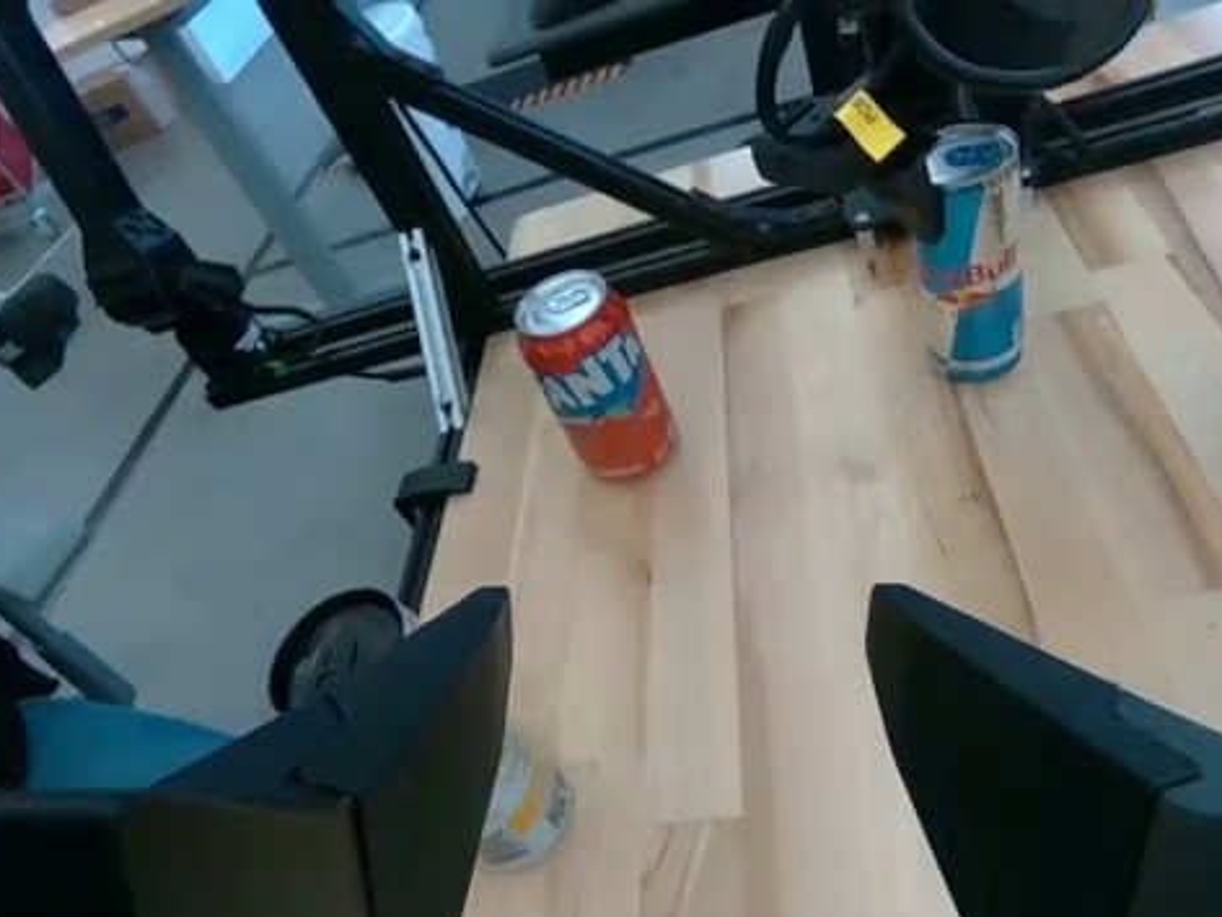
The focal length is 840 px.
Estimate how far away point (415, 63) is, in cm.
55.1
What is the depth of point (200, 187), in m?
3.920
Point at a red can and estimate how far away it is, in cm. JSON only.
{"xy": [578, 335], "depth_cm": 44.9}
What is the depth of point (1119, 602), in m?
0.372
